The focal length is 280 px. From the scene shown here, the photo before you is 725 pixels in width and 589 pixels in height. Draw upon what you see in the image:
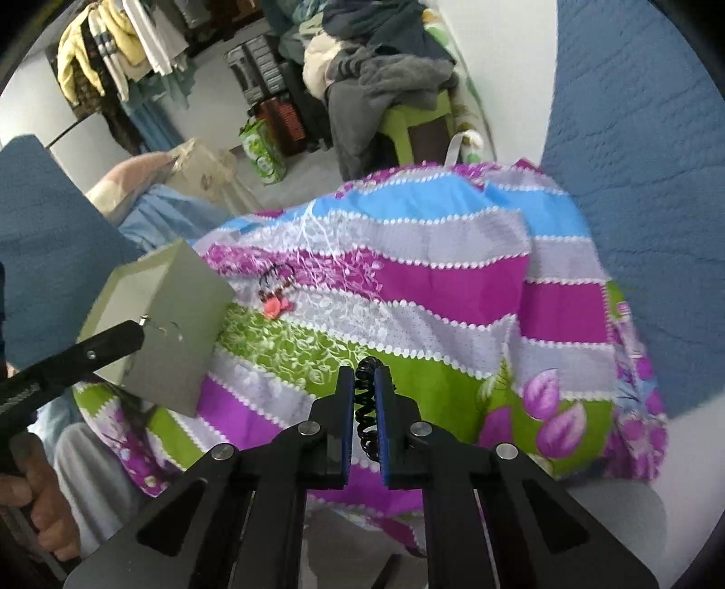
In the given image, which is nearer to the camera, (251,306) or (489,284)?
(489,284)

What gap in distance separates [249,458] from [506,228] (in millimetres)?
266

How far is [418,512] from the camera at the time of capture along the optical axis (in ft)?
0.590

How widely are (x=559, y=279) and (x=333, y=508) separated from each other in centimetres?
29.2

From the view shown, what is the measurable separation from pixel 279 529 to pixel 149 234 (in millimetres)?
647

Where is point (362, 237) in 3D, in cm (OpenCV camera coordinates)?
(0.2, -7.4, 31.6)

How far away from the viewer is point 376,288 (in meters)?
0.275

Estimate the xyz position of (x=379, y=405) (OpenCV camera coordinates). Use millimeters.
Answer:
(7, 37, 94)

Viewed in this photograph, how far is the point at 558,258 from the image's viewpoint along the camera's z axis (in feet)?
0.736

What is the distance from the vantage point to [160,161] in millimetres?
491

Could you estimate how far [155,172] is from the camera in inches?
18.99

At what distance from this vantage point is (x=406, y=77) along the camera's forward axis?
0.451 meters

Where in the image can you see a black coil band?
(366, 408)

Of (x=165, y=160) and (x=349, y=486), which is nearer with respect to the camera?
(x=349, y=486)

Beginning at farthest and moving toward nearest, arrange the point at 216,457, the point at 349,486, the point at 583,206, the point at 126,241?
1. the point at 126,241
2. the point at 583,206
3. the point at 349,486
4. the point at 216,457

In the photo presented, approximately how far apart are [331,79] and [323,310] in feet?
2.283

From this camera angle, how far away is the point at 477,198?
0.265 metres

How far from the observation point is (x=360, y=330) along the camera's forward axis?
0.883 feet
